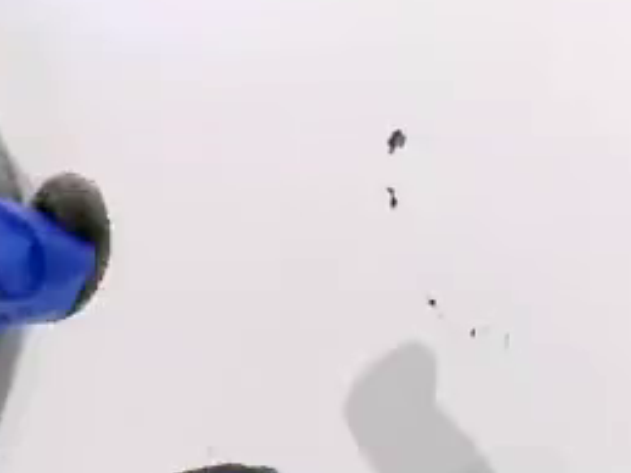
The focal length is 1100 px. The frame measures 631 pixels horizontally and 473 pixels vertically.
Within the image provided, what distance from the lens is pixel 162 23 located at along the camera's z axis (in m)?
0.235

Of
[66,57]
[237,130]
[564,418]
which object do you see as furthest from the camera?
[66,57]

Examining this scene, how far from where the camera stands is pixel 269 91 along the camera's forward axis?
19.3 cm

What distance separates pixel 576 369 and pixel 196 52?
0.119m

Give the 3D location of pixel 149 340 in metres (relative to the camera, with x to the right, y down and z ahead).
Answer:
(-0.032, 0.020, 0.210)

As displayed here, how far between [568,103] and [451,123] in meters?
0.020

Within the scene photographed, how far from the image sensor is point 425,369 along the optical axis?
145 mm

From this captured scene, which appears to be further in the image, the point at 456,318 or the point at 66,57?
the point at 66,57

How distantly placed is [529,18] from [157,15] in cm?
11.1

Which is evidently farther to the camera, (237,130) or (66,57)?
(66,57)

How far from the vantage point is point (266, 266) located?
0.595 ft

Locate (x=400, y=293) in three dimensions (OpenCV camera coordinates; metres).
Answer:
(0.012, 0.008, 0.153)

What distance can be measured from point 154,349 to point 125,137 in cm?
5.4

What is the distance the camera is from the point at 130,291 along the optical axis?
8.72 inches

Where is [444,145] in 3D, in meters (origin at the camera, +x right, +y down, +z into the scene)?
(0.018, -0.012, 0.152)

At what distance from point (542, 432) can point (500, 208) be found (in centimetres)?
3.0

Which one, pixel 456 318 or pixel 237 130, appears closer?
pixel 456 318

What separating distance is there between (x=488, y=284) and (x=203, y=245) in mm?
75

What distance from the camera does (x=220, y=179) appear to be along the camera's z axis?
201 millimetres

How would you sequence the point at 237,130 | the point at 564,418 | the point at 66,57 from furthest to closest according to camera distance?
the point at 66,57
the point at 237,130
the point at 564,418

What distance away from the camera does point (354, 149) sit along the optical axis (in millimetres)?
169

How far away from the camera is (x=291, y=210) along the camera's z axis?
0.589 feet

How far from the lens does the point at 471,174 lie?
0.479ft
